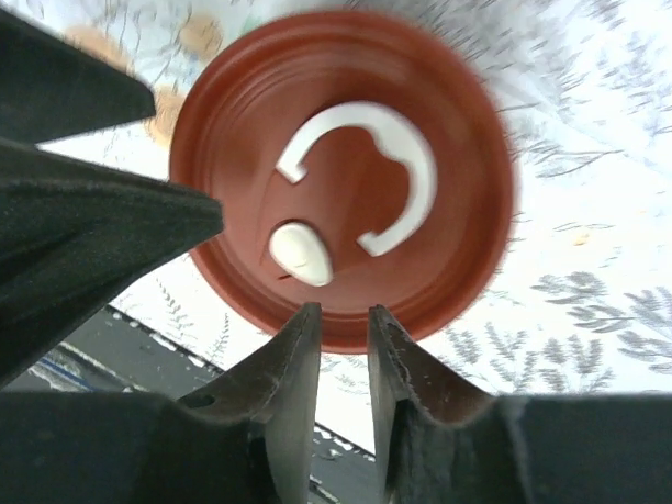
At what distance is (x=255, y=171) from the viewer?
0.507 feet

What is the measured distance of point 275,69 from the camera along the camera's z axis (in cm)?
14.1

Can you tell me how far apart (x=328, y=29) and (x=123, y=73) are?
0.221 feet

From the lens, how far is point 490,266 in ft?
0.492

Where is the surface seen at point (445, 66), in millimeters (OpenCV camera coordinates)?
(31, -52, 132)

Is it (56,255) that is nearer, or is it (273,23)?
(56,255)

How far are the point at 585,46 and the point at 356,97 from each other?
0.337ft

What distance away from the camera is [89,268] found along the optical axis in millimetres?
115

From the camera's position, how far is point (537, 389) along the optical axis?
23.9 cm

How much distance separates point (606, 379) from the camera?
0.754 ft

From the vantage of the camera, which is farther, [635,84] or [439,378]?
[635,84]

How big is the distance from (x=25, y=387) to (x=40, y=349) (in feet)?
0.767

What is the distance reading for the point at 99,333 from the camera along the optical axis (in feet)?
0.912

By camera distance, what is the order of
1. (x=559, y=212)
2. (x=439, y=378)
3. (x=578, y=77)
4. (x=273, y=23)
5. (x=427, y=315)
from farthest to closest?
(x=559, y=212) > (x=578, y=77) > (x=427, y=315) > (x=273, y=23) > (x=439, y=378)

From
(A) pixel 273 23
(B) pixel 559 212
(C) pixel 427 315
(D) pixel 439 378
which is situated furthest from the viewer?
(B) pixel 559 212

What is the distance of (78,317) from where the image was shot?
118 mm

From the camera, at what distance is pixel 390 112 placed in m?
0.138

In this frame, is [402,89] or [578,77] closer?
[402,89]

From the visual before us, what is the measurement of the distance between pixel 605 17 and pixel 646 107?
38 millimetres

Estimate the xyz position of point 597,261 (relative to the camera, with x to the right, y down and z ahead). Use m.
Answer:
(0.117, 0.004, 0.208)

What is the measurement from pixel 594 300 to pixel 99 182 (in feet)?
0.683

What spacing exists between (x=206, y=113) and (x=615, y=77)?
6.02 inches

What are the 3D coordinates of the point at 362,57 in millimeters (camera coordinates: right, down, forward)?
(8, -55, 134)
